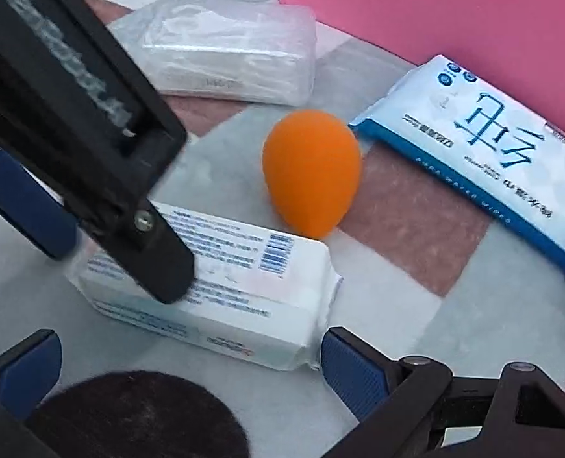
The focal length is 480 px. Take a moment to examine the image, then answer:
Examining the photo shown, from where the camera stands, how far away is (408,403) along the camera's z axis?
0.259 feet

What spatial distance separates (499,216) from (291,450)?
13.4 cm

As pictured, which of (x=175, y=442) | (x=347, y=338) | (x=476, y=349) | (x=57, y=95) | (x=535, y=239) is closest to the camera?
(x=57, y=95)

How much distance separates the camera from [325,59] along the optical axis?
27.6 centimetres

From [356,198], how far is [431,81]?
3.16 inches

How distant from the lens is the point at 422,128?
21.8 cm

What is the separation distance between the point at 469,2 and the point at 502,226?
0.380 ft

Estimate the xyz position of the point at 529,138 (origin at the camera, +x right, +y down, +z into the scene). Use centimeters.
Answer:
(12.8, -4.4, 22.1)

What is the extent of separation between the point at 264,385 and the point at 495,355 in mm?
91

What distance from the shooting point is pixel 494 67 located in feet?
0.780

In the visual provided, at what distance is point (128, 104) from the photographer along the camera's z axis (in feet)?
0.269

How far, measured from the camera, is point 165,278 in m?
0.136

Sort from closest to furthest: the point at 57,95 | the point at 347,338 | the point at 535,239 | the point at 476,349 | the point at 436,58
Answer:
1. the point at 57,95
2. the point at 347,338
3. the point at 476,349
4. the point at 535,239
5. the point at 436,58

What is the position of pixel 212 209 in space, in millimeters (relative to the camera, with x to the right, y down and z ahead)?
(-30, -8, 206)

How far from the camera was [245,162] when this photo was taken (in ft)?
0.732

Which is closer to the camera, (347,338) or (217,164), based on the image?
(347,338)

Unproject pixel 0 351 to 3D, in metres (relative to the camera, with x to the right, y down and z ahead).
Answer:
(-0.106, 0.048, 0.158)

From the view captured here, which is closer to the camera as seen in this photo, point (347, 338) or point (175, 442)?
point (347, 338)

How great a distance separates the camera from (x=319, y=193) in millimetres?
179

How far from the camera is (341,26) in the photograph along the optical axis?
0.292 metres

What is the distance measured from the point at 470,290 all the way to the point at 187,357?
11.5cm

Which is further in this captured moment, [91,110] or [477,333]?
[477,333]

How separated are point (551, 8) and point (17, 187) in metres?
0.248
